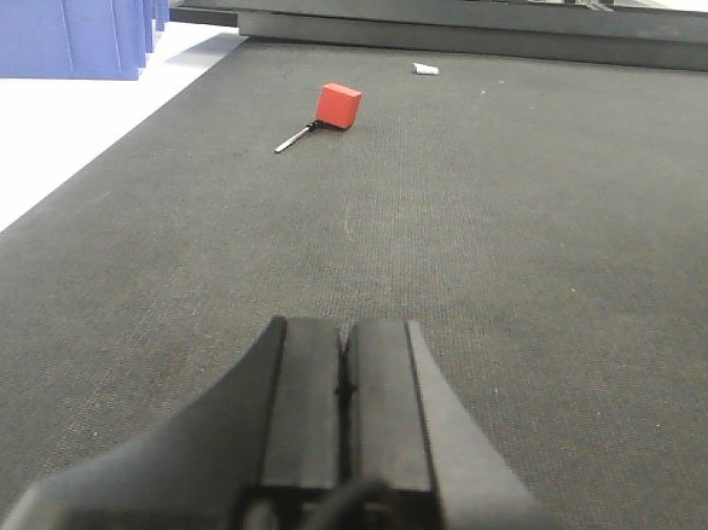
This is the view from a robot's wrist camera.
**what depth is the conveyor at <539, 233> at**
About 17.3 in

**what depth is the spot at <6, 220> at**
About 17.3 in

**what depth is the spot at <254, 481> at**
About 2.8 in

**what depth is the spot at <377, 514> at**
About 2.8 in

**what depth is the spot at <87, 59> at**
About 32.3 in

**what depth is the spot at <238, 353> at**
About 12.1 in

